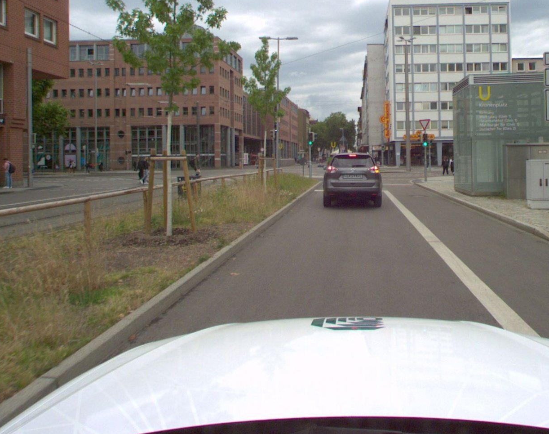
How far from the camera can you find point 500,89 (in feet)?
46.5

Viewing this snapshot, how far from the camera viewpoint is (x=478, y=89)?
14.3 m

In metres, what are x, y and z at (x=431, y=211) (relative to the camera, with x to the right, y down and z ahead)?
(4.47, -0.13, 11.98)

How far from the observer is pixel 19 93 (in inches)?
1125

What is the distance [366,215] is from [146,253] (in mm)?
6486

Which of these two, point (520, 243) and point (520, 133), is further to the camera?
point (520, 133)

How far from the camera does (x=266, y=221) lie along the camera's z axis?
32.7 feet

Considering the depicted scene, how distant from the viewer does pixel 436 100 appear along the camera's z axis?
59.9 m

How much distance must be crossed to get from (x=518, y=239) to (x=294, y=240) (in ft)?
13.6

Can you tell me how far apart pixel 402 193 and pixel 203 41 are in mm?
13392

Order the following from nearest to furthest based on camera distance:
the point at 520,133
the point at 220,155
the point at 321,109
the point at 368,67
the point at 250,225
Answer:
the point at 250,225, the point at 520,133, the point at 321,109, the point at 220,155, the point at 368,67

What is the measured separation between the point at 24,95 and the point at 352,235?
92.5 ft

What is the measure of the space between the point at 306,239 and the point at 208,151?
6545 centimetres

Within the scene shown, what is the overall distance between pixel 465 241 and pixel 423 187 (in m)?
14.9

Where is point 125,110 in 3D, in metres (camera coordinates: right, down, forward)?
(-24.10, -17.45, 74.68)

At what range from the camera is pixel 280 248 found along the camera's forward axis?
7.70m

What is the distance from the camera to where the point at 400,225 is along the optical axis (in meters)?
9.58

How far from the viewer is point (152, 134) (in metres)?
79.0

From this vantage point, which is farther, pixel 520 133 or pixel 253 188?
pixel 520 133

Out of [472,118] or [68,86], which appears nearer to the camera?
[472,118]

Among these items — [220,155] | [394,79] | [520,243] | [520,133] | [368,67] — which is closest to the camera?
[520,243]

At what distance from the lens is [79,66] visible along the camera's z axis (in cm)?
7078

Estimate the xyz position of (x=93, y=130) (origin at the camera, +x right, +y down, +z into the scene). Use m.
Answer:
(-27.61, -13.70, 71.95)
